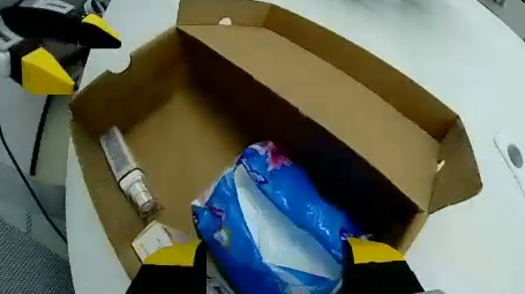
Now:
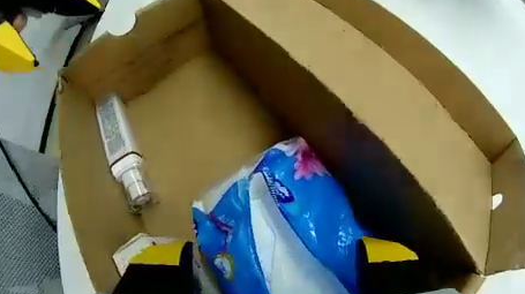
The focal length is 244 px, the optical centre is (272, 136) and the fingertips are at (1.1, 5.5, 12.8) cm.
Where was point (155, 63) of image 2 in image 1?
[147, 95]
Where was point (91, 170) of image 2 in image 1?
[103, 185]
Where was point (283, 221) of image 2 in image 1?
[263, 197]
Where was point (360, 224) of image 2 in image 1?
[325, 199]
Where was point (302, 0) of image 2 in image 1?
[263, 32]
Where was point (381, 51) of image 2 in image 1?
[329, 66]
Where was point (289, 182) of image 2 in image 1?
[263, 172]
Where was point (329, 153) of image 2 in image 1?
[293, 148]
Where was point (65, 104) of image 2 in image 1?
[74, 132]
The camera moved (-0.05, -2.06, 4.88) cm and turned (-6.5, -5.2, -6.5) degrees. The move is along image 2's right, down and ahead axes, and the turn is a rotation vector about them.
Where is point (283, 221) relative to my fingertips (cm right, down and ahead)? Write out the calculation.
In image 1: (263, 197)
Lens distortion: small
Corrected for the turn = (263, 197) rotated by (6.5, 5.2, 6.5) degrees = (280, 168)
Shift in y = 168 - 221 = -53 px
Pixels from centre = 168 - 136 = 32 px
Depth = (focal length * move down - pixels from centre * move ahead) / shift = (244 * (-2.06) - 32 * 4.88) / (-53) = (-502.64 - 156.16) / (-53) = -658.8 / (-53) = 12.4 cm
Right of the camera: about 0.6 cm
Down from the camera: about 4.6 cm
Offset = (right, down, depth) - fingertips = (0.6, 4.6, 12.4) - (1.1, 5.5, 12.8) = (-0.5, -0.9, -0.4) cm
Between the fingers? yes
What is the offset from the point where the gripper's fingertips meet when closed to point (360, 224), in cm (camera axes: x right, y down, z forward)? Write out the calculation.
In image 1: (325, 199)
Lens distortion: too large to triangulate
Depth: about 13.4 cm
Right of the camera: about 5.4 cm
Down from the camera: about 5.3 cm
Offset = (right, down, depth) - fingertips = (5.4, 5.3, 13.4) - (1.1, 5.5, 12.8) = (4.3, -0.2, 0.6) cm
Between the fingers? maybe
